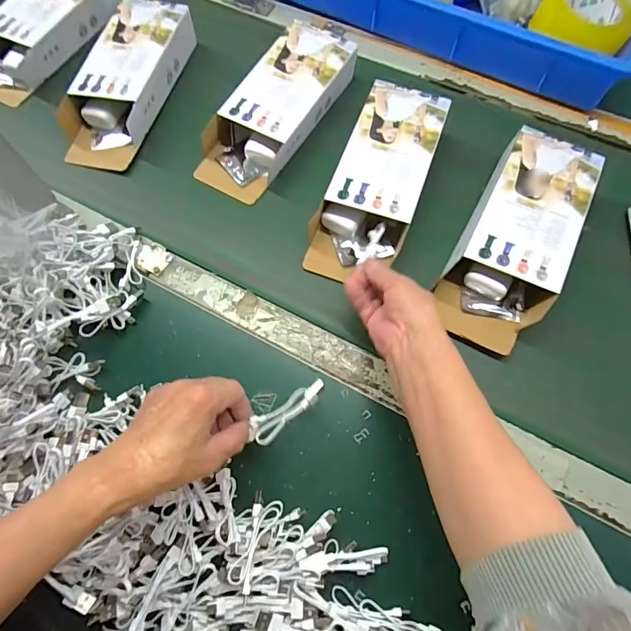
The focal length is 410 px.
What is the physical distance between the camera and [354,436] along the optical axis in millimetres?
398

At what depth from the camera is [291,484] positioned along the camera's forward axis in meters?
0.382

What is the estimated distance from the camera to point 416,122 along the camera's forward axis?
48.6 centimetres

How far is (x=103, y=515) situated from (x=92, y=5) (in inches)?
27.20

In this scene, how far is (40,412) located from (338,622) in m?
0.301

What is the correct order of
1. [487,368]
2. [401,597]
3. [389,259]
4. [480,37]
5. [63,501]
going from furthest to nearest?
[480,37], [389,259], [487,368], [401,597], [63,501]

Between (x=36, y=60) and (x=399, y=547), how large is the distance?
29.29 inches

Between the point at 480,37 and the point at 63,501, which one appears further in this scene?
the point at 480,37

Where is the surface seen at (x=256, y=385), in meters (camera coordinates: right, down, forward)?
(-0.060, 0.071, 0.417)

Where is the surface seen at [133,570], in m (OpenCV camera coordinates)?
(-0.153, 0.214, 0.343)

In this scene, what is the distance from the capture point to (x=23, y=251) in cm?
40.7

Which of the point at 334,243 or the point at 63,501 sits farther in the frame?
the point at 334,243

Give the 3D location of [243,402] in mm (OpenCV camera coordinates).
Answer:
(-62, 75, 352)

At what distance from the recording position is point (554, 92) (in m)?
0.543

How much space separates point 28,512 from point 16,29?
0.636 meters

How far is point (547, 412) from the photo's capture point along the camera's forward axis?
0.423 metres

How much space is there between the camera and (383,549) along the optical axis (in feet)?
1.152

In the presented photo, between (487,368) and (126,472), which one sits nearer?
(126,472)

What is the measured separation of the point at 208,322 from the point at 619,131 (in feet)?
1.857

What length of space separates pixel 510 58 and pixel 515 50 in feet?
0.036

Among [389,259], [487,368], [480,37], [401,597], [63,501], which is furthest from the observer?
[480,37]

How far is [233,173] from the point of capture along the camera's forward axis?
1.709ft

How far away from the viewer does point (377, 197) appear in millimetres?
450
